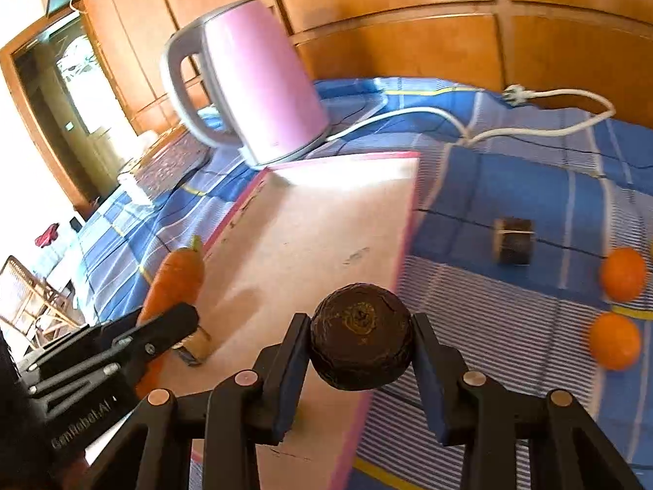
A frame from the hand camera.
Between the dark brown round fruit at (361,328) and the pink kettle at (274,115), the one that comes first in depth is the dark brown round fruit.
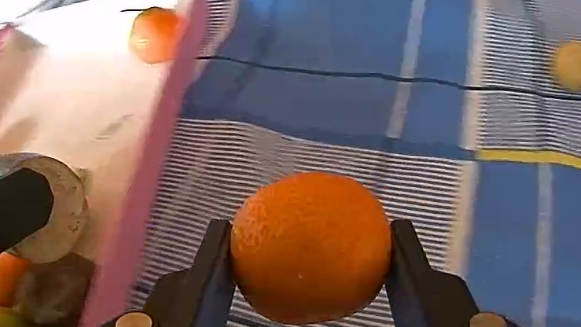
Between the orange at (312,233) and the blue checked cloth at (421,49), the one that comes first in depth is the orange.
